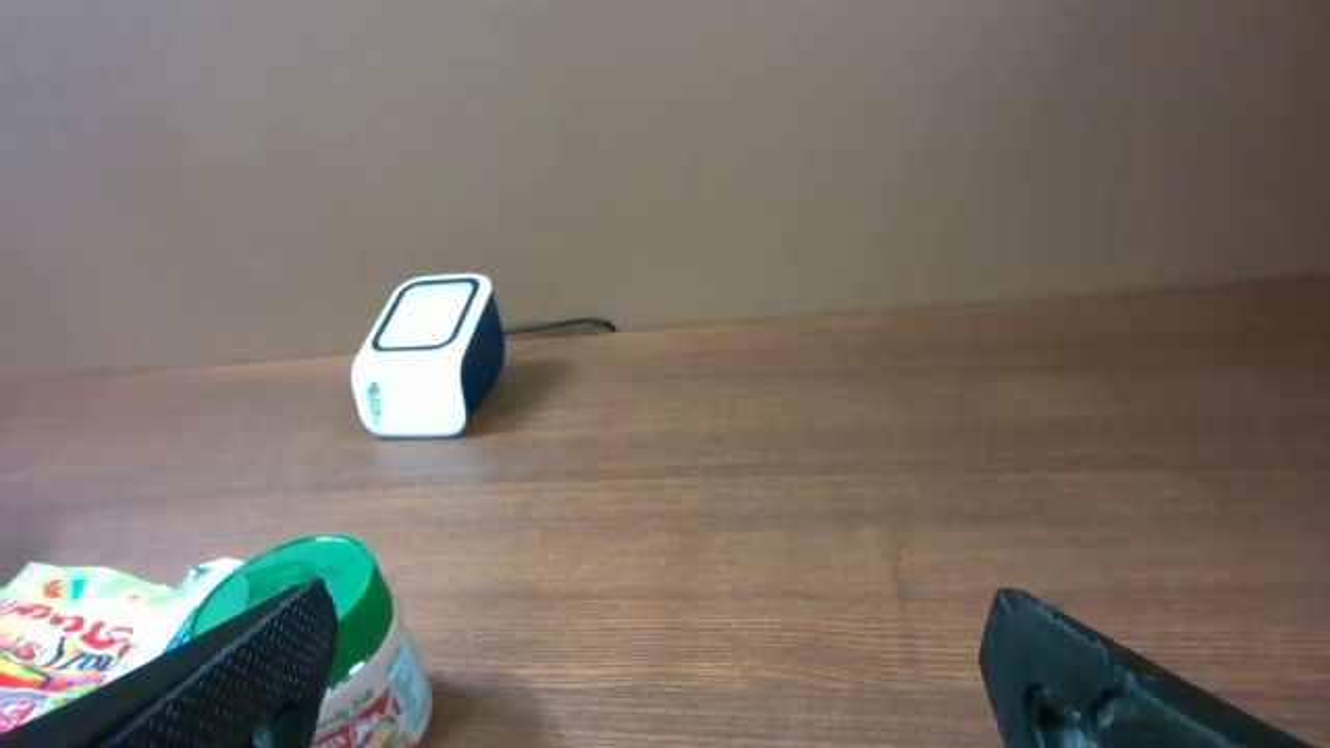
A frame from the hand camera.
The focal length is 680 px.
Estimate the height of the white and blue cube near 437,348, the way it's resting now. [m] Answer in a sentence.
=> Its top is 0.084 m up.
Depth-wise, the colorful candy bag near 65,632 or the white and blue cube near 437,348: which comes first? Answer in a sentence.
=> The closer one is the colorful candy bag.
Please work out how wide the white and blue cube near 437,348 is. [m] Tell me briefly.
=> Maybe 0.109 m.
